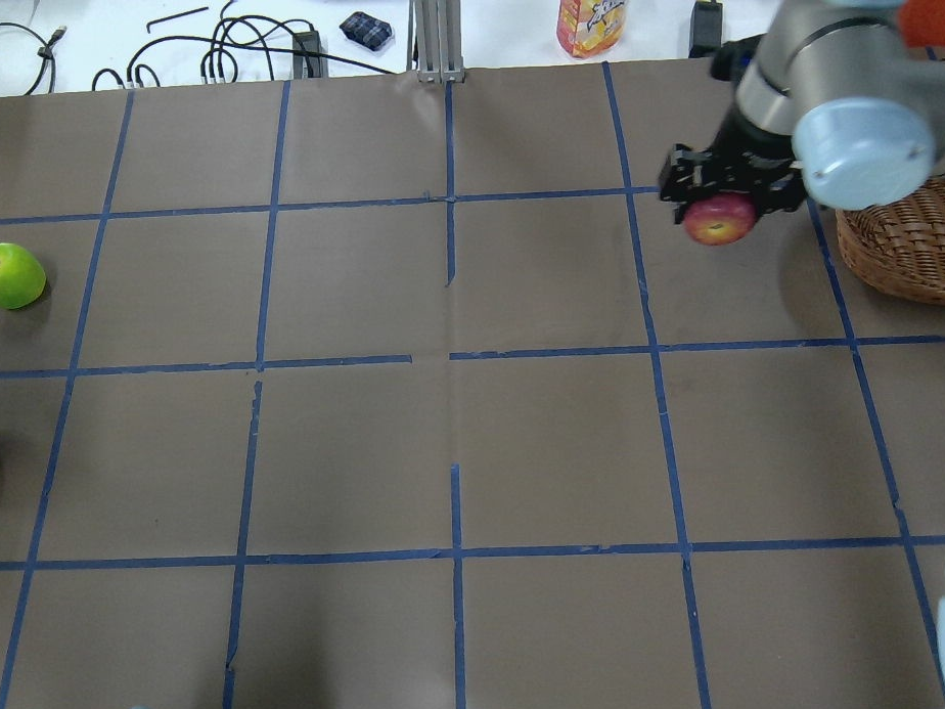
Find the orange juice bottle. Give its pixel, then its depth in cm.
(584, 28), 116.6 cm
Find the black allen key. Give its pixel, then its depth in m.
(194, 11), 1.284 m
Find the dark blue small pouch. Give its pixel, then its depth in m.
(371, 32), 1.206 m
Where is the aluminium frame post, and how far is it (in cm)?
(439, 23), 97.6 cm
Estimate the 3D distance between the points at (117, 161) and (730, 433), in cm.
91.6
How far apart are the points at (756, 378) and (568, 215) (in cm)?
31.5
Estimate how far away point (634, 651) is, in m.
0.737
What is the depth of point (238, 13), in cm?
126.7
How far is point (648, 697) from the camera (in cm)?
71.5
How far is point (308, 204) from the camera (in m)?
0.991
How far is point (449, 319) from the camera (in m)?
0.906
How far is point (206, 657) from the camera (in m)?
0.754
